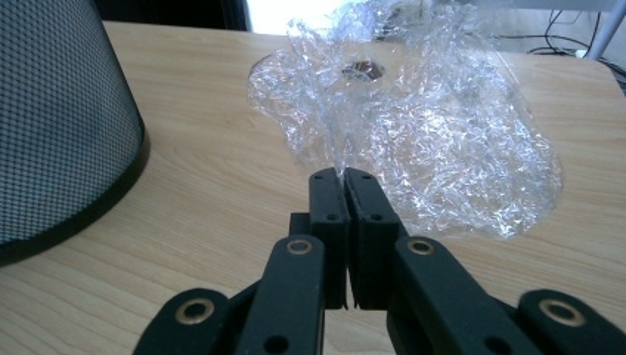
20 in: is pixel x=46, y=268 farther than that from the camera?
A) Yes
B) No
Answer: B
Is pixel x=331, y=314 or is pixel x=74, y=265 the farther one from the camera?
A) pixel x=74, y=265
B) pixel x=331, y=314
Answer: A
I'm trying to tell which is farther from the camera, pixel x=133, y=123 or pixel x=597, y=255.
A) pixel x=597, y=255
B) pixel x=133, y=123
Answer: B
Check whether the distance from the camera to pixel x=140, y=326 is below 4.4 in.
A) Yes
B) No
Answer: B
I want to know how far pixel x=597, y=255 is from pixel x=46, y=268.
A) 14 in
B) 7 in
Answer: A
